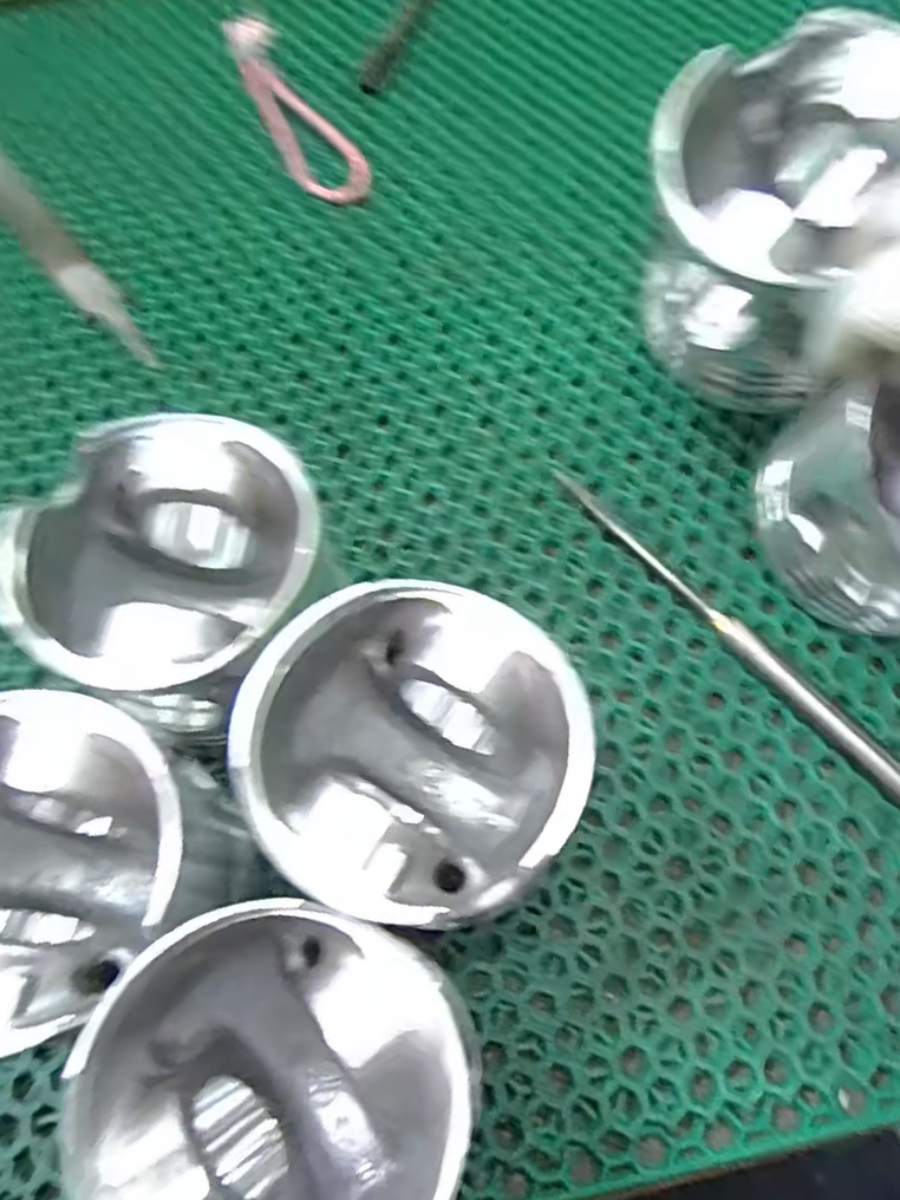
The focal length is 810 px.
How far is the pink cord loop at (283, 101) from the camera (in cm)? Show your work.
Edge pixels: (225, 21), (357, 205)
Physical size ≈ 11.1 cm
Apparent size = √((357 − 225)² + (205 − 21)²) = 226 px
Depth = focal length × physical size / apparent size = 810 × 11.1 / 226 = 39.8 cm
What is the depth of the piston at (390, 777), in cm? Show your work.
Edge pixels: (227, 754), (597, 754)
Physical size ≈ 11.0 cm
Apparent size = 597 − 227 = 370 px
Depth = focal length × physical size / apparent size = 810 × 11.0 / 370 = 24.1 cm
